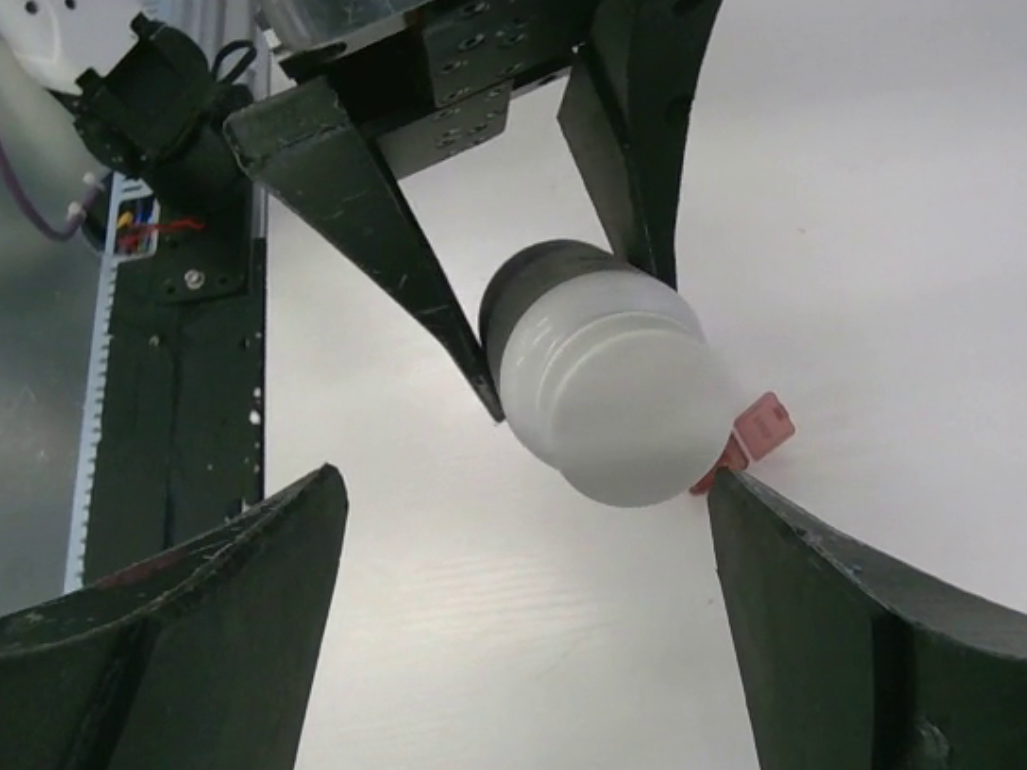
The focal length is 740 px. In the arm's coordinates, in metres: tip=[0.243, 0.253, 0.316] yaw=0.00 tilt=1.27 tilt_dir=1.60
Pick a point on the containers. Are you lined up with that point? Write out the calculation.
Containers: pixel (627, 406)
Where the gripper would land if lowered vertically: (576, 621)
Error right in the picture ≈ 0.020 m
Error up in the picture ≈ 0.016 m
Picture right, in the arm's axes = (cos(yaw), sin(yaw)) = (cos(0.00), sin(0.00)) = (1.000, 0.000)
Picture up, in the arm's axes = (-sin(yaw), cos(yaw)) = (0.000, 1.000)
Move = error right × picture right + error up × picture up = 0.020 × (1.000, 0.000) + 0.016 × (0.000, 1.000) = (0.020, 0.016) m
Goal = tip + move = (0.243, 0.253) + (0.020, 0.016) = (0.263, 0.269) m
Distance to move = √(0.020² + 0.016²) = 0.026 m
Lined up (within 0.02 m)? 0.026 ≥ 0.02, so no
